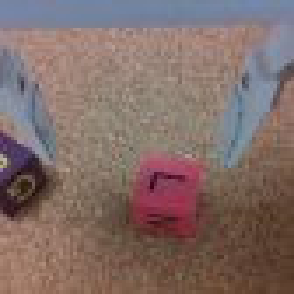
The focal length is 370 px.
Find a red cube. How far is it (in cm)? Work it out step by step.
Location: (166, 194)
Edges: (159, 230), (174, 158)
Span in pixels = sqrt((174 - 159)^2 + (230 - 158)^2) = 74 px
Real span: about 4.4 cm
Depth = focal length * real span / span in pixels = 370 * 4.4 / 74 = 22.0 cm
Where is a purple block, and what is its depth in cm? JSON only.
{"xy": [22, 176], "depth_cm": 22.7}
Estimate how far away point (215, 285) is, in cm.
20.8
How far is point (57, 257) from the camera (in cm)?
22.3
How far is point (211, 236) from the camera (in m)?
0.23
